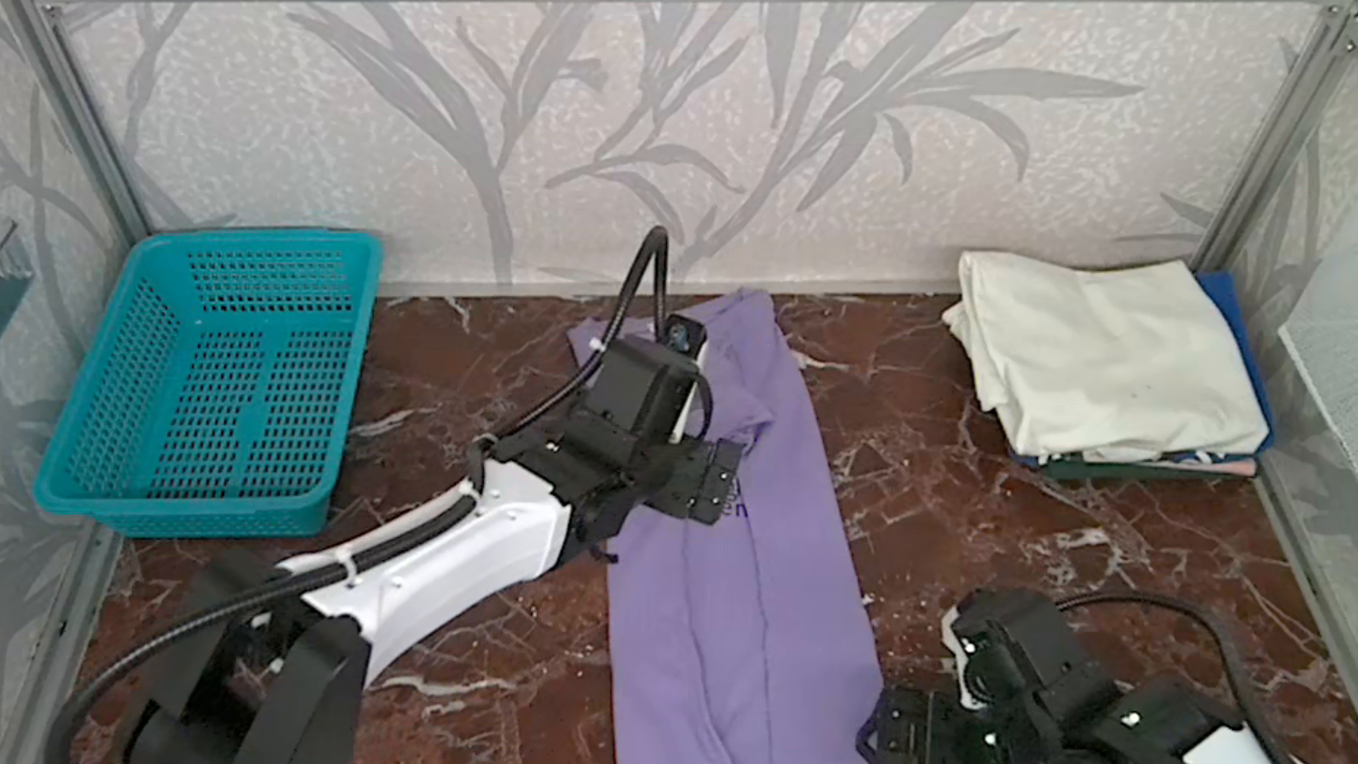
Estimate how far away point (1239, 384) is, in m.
1.05
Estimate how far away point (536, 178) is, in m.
1.18
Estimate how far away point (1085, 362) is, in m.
1.06
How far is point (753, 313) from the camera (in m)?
1.20
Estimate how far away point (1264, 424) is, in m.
1.01
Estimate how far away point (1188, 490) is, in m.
1.07
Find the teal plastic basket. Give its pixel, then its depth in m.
(220, 395), 1.143 m
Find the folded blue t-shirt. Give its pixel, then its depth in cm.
(1223, 286), 120.3 cm
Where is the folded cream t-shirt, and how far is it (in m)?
(1132, 360), 1.061 m
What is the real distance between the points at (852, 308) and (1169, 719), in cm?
69.5
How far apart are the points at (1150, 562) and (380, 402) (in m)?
0.78
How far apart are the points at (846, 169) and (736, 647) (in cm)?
53.5
